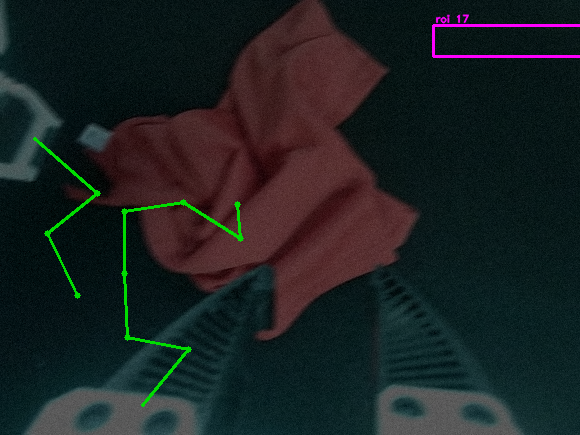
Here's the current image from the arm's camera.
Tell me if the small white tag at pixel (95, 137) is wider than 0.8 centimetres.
yes
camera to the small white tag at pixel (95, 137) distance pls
29.1 centimetres
